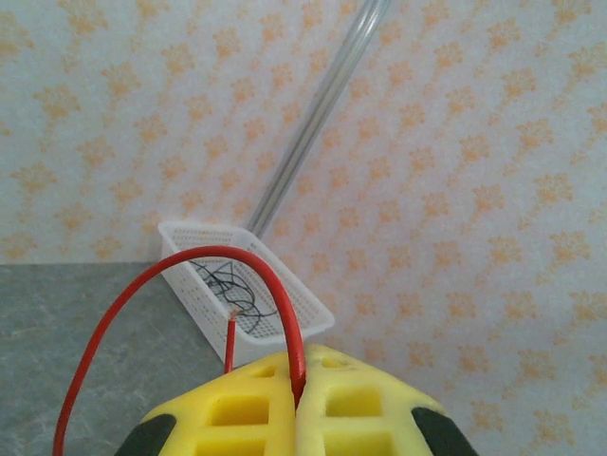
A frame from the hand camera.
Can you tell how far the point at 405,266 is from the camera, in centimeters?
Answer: It's roughly 72.8 centimeters from the lens.
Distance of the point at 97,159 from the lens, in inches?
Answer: That's 23.8 inches.
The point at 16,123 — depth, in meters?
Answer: I'd say 0.505 meters.
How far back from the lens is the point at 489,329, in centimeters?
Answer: Roughly 63.2 centimeters from the viewpoint.
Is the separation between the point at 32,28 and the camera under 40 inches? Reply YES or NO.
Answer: YES
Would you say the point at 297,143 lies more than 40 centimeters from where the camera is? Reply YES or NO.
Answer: YES
